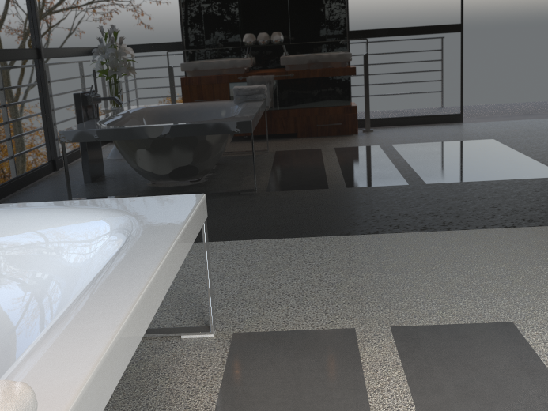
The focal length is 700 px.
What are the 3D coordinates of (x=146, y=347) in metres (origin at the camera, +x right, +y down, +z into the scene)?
(-0.44, 0.49, 2.41)

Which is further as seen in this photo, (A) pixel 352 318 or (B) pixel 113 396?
(A) pixel 352 318

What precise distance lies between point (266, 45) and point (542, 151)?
4.81 feet

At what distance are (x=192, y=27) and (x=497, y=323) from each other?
201cm

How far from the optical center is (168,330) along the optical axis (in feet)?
8.18

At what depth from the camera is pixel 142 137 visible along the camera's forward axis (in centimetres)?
357

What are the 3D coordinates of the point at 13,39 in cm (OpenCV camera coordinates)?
(-130, -82, 349)

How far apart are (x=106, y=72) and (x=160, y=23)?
37 cm

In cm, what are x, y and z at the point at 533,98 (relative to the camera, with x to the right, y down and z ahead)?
(127, -53, 346)

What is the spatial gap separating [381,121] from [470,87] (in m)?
0.46

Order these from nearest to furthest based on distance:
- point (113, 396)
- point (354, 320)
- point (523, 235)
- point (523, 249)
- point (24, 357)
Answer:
point (24, 357) → point (113, 396) → point (354, 320) → point (523, 249) → point (523, 235)

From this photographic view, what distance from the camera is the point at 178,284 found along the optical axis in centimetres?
305

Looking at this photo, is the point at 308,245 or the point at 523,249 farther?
the point at 308,245

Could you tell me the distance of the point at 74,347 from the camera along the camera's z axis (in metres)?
1.20

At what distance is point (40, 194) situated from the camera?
3662 mm

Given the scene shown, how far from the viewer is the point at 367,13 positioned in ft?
11.1

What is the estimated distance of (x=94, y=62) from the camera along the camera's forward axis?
138 inches

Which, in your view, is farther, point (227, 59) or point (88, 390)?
point (227, 59)

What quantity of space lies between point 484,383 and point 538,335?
409 millimetres

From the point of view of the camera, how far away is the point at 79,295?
147cm

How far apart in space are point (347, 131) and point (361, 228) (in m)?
0.51

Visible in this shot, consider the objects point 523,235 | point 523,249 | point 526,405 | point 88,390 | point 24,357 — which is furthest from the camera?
point 523,235

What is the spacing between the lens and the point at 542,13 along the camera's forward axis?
3369 mm
